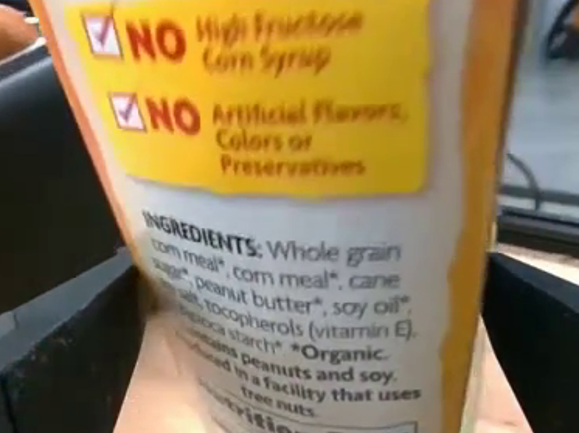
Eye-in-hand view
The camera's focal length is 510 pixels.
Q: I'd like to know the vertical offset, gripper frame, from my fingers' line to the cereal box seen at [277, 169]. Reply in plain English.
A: According to the wrist camera, the cereal box seen at [277, 169] sits relative to the claw's center line at 36 mm up.
